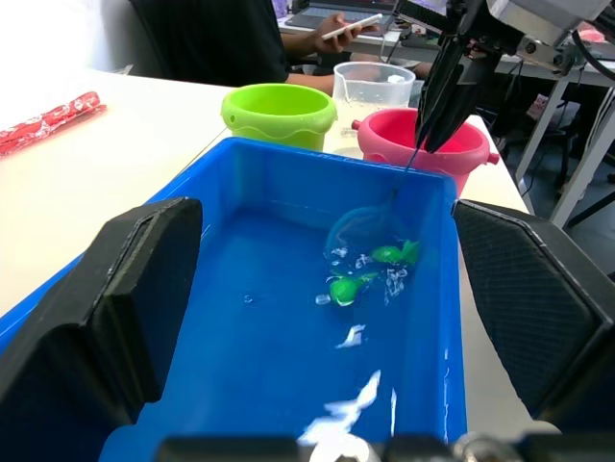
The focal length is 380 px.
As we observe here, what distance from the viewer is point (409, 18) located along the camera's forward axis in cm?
28.7

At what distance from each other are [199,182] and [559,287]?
256 millimetres

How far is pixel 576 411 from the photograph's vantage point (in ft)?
0.20

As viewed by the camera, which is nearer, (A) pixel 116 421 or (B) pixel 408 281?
(A) pixel 116 421

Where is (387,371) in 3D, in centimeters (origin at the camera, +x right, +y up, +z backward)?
(4.7, -8.1, -21.5)

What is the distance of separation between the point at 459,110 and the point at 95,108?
0.54 m

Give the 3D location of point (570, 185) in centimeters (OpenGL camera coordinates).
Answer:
(83.2, 13.6, -116.4)

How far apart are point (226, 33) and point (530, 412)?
3.091 feet

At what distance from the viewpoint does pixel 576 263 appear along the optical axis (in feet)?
0.20

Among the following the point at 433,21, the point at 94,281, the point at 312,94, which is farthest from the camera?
the point at 312,94

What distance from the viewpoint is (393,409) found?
0.20 meters

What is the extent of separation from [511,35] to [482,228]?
0.21 meters

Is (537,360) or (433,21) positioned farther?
(433,21)

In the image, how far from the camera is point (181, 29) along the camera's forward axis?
2.769 ft

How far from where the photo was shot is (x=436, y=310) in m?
0.18

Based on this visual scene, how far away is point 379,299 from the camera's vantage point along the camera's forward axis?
26.0 centimetres

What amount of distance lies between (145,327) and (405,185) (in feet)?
0.80

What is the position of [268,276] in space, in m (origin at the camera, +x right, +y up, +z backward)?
(-0.027, -0.035, -0.280)

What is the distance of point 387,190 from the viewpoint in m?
0.29

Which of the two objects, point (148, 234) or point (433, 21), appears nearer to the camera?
point (148, 234)

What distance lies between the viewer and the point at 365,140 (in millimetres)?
301

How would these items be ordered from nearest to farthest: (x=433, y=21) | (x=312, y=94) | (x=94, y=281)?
1. (x=94, y=281)
2. (x=433, y=21)
3. (x=312, y=94)

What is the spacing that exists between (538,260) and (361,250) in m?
0.24
